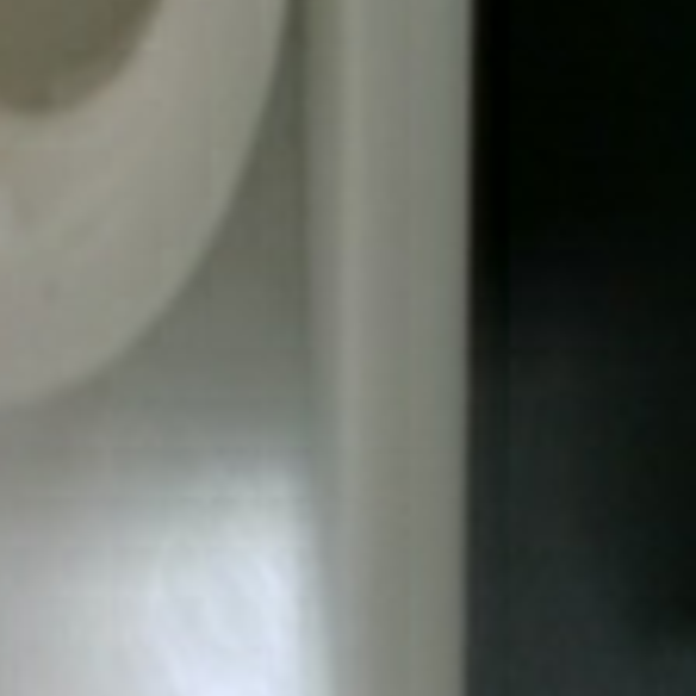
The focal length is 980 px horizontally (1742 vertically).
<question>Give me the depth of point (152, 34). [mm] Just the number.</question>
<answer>81</answer>
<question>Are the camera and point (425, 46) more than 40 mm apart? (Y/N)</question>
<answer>Y.</answer>
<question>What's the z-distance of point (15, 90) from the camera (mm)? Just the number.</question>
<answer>81</answer>
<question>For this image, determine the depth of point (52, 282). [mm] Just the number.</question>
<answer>78</answer>
